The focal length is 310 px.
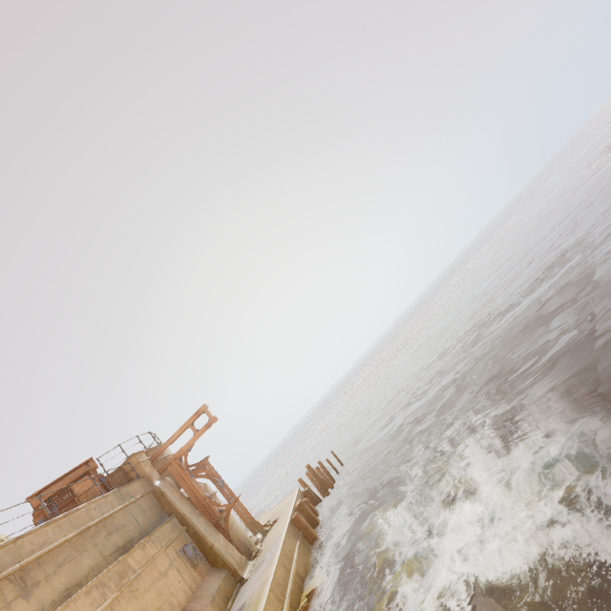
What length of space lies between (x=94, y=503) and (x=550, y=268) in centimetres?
2798

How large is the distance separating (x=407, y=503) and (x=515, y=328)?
11633 mm

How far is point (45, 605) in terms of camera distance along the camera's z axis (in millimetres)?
7391

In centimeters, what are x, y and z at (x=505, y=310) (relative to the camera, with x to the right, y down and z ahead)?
(1443, 38, 2205)

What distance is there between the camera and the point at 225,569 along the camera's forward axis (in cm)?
1220

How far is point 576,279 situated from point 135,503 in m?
22.9

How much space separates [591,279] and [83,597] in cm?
2204

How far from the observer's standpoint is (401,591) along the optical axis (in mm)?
7262

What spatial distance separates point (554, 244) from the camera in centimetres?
2558

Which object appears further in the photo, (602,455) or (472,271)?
(472,271)

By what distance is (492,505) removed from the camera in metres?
7.27

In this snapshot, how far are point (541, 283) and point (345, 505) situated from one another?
1877cm

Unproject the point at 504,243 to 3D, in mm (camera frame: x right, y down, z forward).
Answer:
(38666, -11961, 59344)

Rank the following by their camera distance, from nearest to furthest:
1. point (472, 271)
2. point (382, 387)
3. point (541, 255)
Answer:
1. point (541, 255)
2. point (382, 387)
3. point (472, 271)

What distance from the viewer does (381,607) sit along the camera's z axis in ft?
24.6

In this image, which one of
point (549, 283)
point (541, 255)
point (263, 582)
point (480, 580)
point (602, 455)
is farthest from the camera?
point (541, 255)

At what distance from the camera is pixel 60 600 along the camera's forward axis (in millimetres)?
7703

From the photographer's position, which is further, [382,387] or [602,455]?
[382,387]

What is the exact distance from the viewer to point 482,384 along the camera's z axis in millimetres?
15109

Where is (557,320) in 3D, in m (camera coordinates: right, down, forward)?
(11.43, 0.67, 13.88)

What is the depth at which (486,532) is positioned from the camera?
265 inches

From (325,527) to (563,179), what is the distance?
79.0 m

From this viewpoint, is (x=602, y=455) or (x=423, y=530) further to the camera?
(x=423, y=530)
